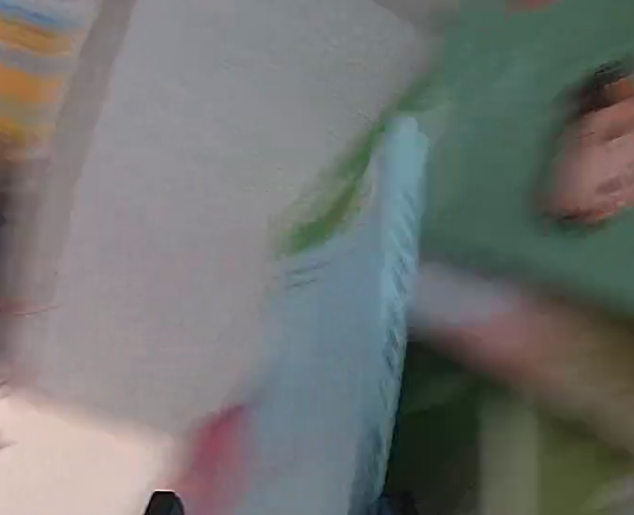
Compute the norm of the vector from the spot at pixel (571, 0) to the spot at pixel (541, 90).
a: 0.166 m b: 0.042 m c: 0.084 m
b
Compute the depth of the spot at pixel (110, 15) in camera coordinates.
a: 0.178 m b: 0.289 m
b
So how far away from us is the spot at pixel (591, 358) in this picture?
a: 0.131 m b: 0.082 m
a
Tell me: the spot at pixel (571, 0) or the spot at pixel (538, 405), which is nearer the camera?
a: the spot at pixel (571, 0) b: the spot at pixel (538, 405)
b
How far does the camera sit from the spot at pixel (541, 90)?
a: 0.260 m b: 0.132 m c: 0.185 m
c
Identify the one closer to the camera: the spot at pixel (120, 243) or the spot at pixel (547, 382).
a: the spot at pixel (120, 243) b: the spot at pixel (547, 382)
b
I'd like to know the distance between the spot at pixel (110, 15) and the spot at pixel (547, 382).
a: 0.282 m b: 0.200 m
a
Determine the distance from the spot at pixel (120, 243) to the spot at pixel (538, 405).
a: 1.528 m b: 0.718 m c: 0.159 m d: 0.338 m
d
